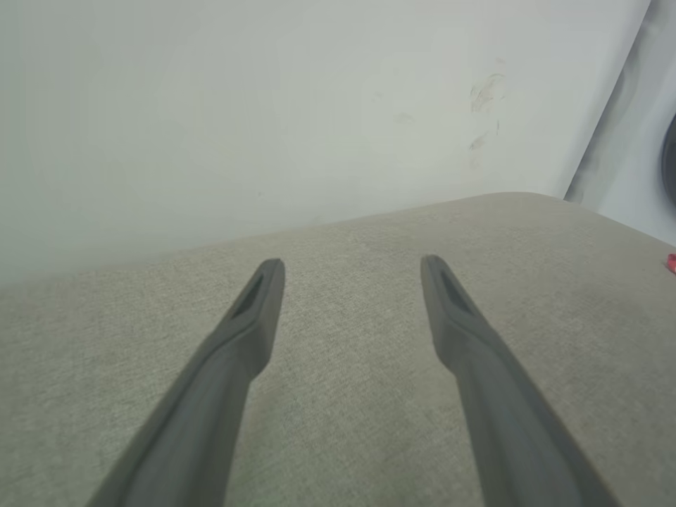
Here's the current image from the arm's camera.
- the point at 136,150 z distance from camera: 14.9 inches.
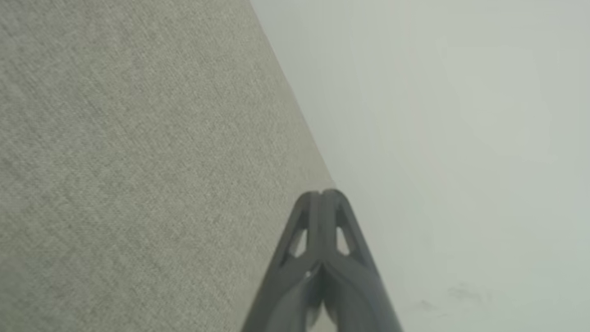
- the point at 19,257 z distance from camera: 6.0 inches.
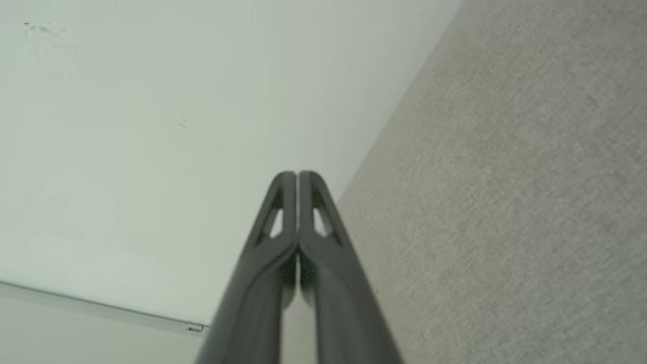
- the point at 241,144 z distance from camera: 28.8 inches.
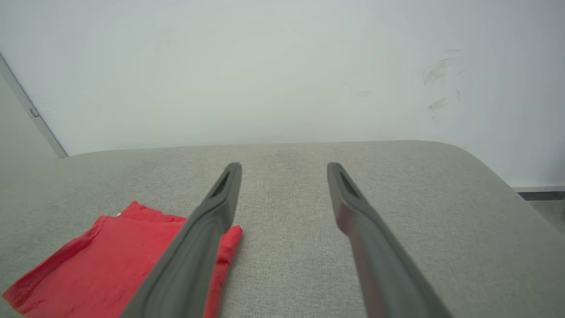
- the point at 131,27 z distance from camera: 24.1 inches.
